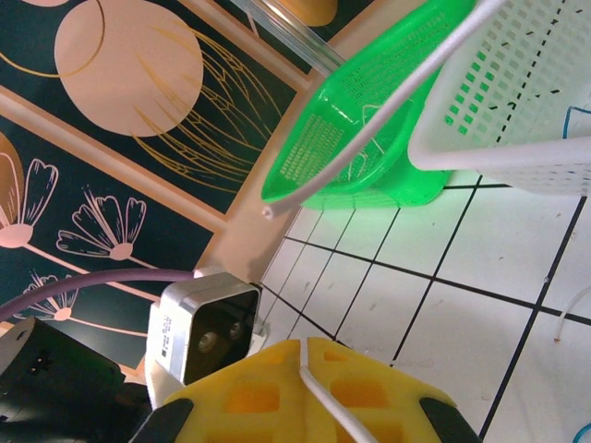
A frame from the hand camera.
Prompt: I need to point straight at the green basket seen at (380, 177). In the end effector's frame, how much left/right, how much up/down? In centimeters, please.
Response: It's 7.7 centimeters to the right and 4.0 centimeters down in the gripper's frame.

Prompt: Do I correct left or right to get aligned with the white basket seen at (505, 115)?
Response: Going by the photo, right.

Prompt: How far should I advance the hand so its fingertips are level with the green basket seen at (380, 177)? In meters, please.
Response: About 0.258 meters.

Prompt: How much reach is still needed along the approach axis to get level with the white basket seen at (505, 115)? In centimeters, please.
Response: 23.4 centimeters or so.

